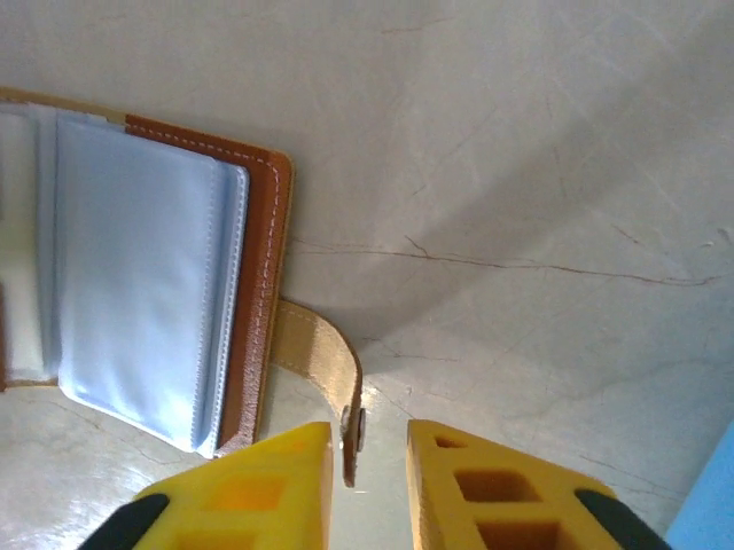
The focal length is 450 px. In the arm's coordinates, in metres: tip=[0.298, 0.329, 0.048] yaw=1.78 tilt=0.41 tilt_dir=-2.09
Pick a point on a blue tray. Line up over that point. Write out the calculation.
Blue tray: pixel (713, 517)
Where the gripper would land: (406, 379)
Offset right in the picture ≈ 0.075 m
Offset up in the picture ≈ -0.024 m
Picture right, in the arm's axes = (cos(yaw), sin(yaw)) = (cos(1.78), sin(1.78)) = (-0.208, 0.978)
Picture up, in the arm's axes = (-sin(yaw), cos(yaw)) = (-0.978, -0.208)
Move = offset right × picture right + offset up × picture up = 0.075 × (-0.208, 0.978) + (-0.024) × (-0.978, -0.208) = (0.008, 0.078) m
Target = tip + move = (0.298, 0.329) + (0.008, 0.078) = (0.306, 0.407) m
Length of the move = √(0.008² + 0.078²) = 0.078 m
Lined up before the move (within 0.02 m)? 0.078 ≥ 0.02, so no
